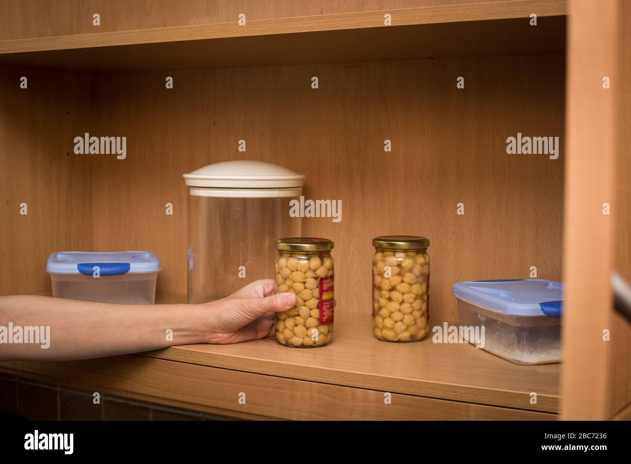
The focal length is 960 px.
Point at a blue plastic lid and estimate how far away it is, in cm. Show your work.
Position in the image: (514, 295)
Endpoints: (451, 290), (561, 300)
Apparent span = √((561 − 451)² + (300 − 290)²) = 110 px
True span ≈ 13.7 cm
Distance = focal length × true span ÷ apparent span = 960 × 13.7 ÷ 110 = 119.6 cm
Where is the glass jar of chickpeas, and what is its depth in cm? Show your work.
Position in the image: (309, 290)
Endpoints: (304, 237), (307, 347)
Apparent span = √((307 − 304)² + (347 − 237)²) = 110 px
True span ≈ 13.9 cm
Distance = focal length × true span ÷ apparent span = 960 × 13.9 ÷ 110 = 121.3 cm
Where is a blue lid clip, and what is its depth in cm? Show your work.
Position in the image: (104, 268)
Endpoints: (77, 268), (128, 268)
Apparent span = 128 − 77 = 51 px
True span ≈ 7.4 cm
Distance = focal length × true span ÷ apparent span = 960 × 7.4 ÷ 51 = 139.3 cm
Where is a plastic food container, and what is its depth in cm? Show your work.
Position in the image: (237, 224)
Endpoints: (197, 302), (267, 163)
Apparent span = √((267 − 197)² + (302 − 163)²) = 156 px
True span ≈ 22.8 cm
Distance = focal length × true span ÷ apparent span = 960 × 22.8 ÷ 156 = 140.3 cm
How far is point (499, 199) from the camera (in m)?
1.32
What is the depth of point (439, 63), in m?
1.34
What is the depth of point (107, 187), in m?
1.58
